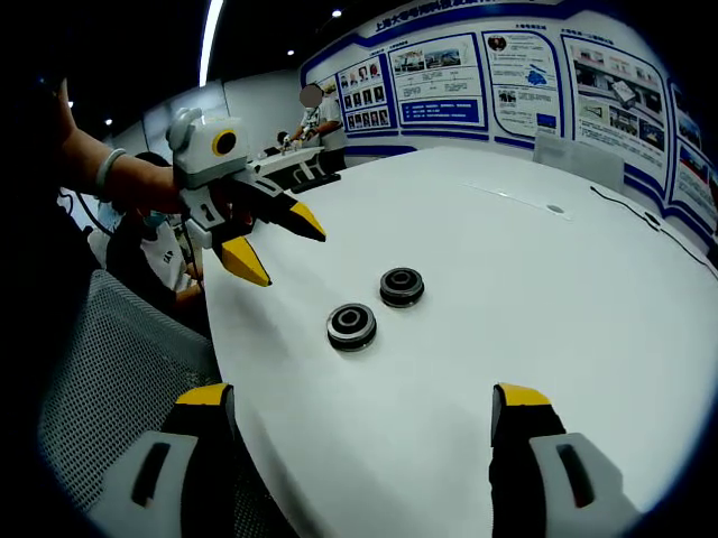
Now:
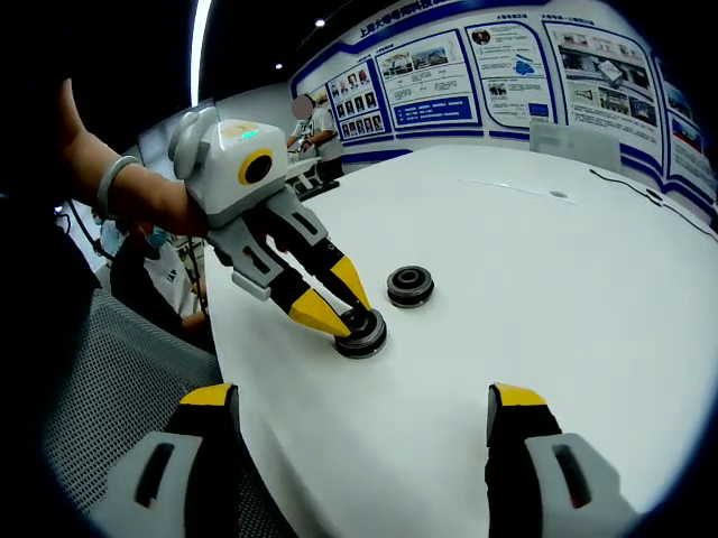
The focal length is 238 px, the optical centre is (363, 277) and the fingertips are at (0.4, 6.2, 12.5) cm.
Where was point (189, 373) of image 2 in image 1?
[184, 357]
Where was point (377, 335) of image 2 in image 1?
[368, 330]
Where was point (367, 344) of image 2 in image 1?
[357, 339]
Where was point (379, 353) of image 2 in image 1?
[369, 348]
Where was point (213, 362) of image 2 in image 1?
[209, 346]
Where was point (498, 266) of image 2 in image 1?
[489, 274]
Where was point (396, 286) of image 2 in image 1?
[388, 286]
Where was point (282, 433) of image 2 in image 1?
[273, 421]
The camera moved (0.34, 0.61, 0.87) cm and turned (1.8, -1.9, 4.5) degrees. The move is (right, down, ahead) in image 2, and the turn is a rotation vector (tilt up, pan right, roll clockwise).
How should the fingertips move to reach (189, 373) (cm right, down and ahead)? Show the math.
Match in image 1: (184, 357)
Lens distortion: too large to triangulate
Depth by eye ≈ 18.4 cm
Right of the camera ≈ -18.2 cm
Down from the camera ≈ 10.1 cm
Offset = (right, down, depth) − fingertips = (-18.2, 10.1, 18.4) − (0.4, 6.2, 12.5) = (-18.6, 3.9, 5.9) cm
Would the fingertips close on that exact spot? no
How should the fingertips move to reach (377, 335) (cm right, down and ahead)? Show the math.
Match in image 1: (368, 330)
Lens distortion: small
With the camera's turn undone = (368, 330) rotated by (-1.8, 1.9, -4.5) degrees = (380, 337)
Shift in x = 380 − 377 = 3 px, too small to triangulate
Depth by eye ≈ 17.6 cm
Right of the camera = (x − centre x) × depth ÷ focal length = (377 − 363) × 17.6 ÷ 238 = 1.0 cm
Down from the camera = (y − centre y) × depth ÷ focal length = (335 − 277) × 17.6 ÷ 238 = 4.3 cm
Offset = (right, down, depth) − fingertips = (1.0, 4.3, 17.6) − (0.4, 6.2, 12.5) = (0.6, -1.9, 5.1) cm
Would the fingertips close on that exact spot? no
